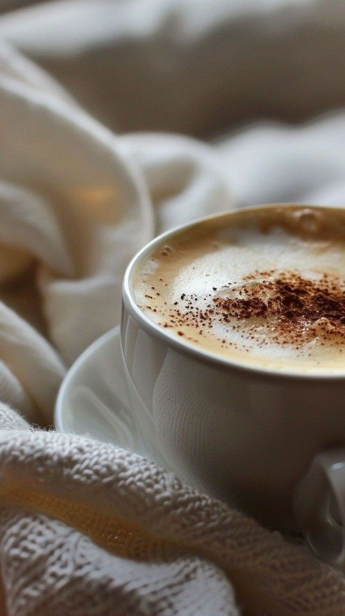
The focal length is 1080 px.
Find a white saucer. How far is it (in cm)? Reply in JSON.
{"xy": [99, 398], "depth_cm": 40.6}
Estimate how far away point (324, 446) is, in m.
0.321
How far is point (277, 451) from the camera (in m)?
0.324
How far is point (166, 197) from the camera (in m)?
0.517
